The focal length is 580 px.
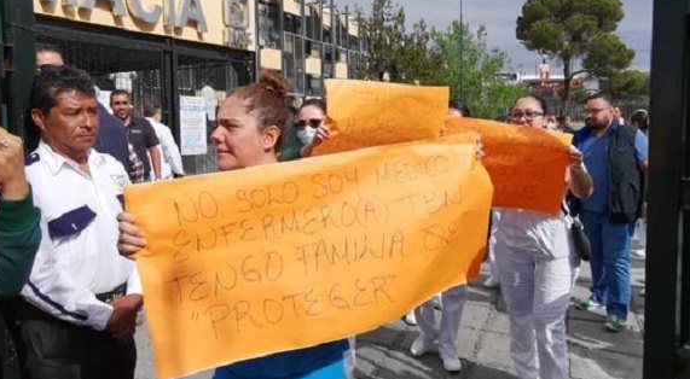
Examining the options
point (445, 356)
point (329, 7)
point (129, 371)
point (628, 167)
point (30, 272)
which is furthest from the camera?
point (329, 7)

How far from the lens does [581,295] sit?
599cm

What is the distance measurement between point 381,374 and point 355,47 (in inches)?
1335

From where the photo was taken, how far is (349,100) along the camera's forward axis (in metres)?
2.58

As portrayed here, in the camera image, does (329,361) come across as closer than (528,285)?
Yes

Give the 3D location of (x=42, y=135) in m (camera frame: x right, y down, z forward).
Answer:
(-1.16, -0.21, 2.14)

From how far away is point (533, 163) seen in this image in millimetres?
3042

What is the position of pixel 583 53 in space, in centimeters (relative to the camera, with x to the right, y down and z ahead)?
(2053, -1182, 5019)

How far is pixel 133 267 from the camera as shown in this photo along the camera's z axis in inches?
90.1

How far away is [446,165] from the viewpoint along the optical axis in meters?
2.20

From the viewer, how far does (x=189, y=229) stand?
1821 millimetres

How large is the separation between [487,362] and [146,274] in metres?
3.25

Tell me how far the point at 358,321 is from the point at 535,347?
219 cm

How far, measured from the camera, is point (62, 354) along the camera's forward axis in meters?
2.09

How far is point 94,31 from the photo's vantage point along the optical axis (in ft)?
38.7

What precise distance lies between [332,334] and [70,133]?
3.93 feet

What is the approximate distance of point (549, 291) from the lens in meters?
3.52

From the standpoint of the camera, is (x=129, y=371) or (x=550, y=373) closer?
(x=129, y=371)

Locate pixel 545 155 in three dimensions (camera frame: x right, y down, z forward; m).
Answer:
(1.02, -0.18, 2.99)

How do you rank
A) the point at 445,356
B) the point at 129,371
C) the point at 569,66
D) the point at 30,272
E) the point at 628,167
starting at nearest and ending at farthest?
the point at 30,272, the point at 129,371, the point at 445,356, the point at 628,167, the point at 569,66

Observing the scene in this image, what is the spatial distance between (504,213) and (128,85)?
10.8 metres

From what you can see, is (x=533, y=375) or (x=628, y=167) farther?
(x=628, y=167)

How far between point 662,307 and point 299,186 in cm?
113
